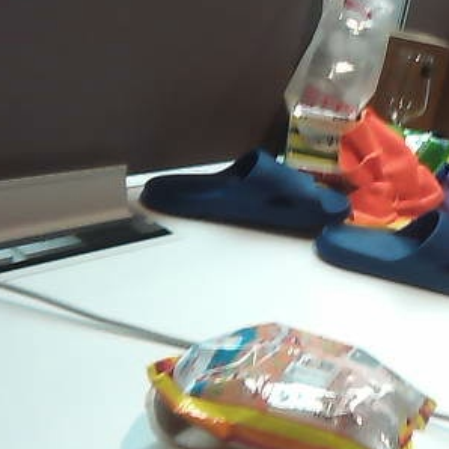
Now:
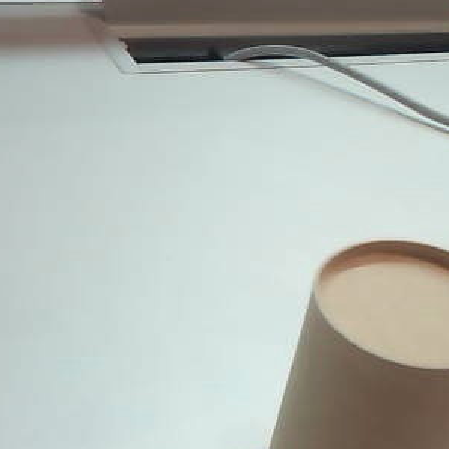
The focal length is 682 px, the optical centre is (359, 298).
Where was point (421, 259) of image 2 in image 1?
out of view
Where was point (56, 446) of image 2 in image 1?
out of view
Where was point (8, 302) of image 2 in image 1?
out of view
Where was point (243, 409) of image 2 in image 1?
out of view
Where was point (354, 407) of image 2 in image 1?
out of view
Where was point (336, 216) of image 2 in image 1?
[20, 437]
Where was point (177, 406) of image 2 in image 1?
out of view
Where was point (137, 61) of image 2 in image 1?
out of view
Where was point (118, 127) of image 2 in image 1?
out of view
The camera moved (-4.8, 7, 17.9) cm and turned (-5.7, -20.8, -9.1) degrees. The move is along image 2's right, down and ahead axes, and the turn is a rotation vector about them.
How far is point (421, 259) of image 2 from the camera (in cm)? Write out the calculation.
Match in image 1: out of view, so can't triangulate
Depth ≈ 19.3 cm
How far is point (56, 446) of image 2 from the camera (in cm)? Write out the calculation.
Match in image 1: out of view, so can't triangulate
Depth ≈ 24.1 cm
